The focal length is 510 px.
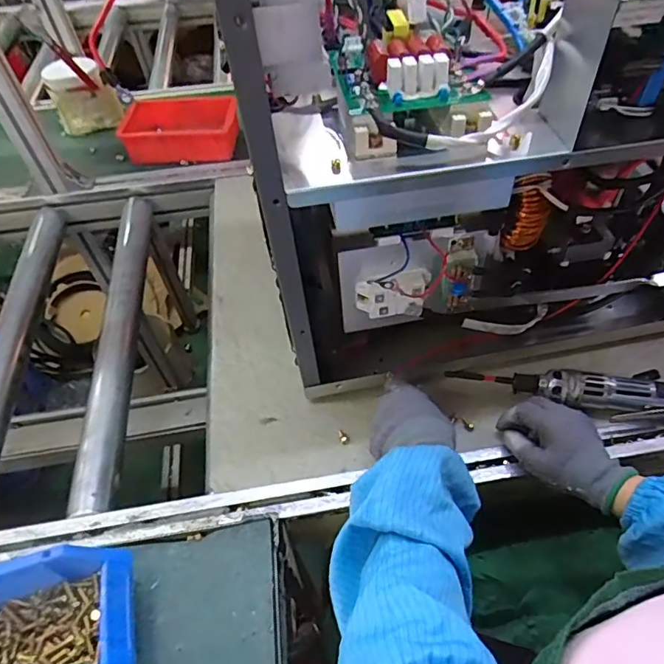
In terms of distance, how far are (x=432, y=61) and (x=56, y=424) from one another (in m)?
0.837

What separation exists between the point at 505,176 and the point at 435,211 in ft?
0.216

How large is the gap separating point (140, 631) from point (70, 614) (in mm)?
59

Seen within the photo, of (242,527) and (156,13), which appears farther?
(156,13)

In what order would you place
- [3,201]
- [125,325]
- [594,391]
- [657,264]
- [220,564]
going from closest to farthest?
[220,564] → [594,391] → [657,264] → [125,325] → [3,201]

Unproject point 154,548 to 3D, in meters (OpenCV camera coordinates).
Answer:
(-0.167, 0.209, 0.491)

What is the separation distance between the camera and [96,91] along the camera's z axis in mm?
993

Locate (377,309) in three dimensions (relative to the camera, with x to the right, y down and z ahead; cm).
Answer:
(5.2, -2.2, 54.9)

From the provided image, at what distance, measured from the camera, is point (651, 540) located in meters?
0.415

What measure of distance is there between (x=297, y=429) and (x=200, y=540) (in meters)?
0.157

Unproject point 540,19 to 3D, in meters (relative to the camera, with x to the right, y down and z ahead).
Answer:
(0.208, -0.306, 0.509)

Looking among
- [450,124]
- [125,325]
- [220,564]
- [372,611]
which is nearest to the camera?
[372,611]

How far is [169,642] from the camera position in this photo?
43.6 centimetres

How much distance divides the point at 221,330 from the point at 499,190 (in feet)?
1.342

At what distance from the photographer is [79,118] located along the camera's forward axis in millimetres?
1012

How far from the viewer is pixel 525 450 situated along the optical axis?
51.1 cm

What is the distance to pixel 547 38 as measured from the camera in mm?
412

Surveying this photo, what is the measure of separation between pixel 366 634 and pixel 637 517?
0.287 m

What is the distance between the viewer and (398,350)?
2.095ft

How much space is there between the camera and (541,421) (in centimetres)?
50.6

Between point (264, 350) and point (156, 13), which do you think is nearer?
point (264, 350)

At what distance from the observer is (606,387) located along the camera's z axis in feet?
1.792

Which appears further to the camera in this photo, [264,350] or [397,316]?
[264,350]
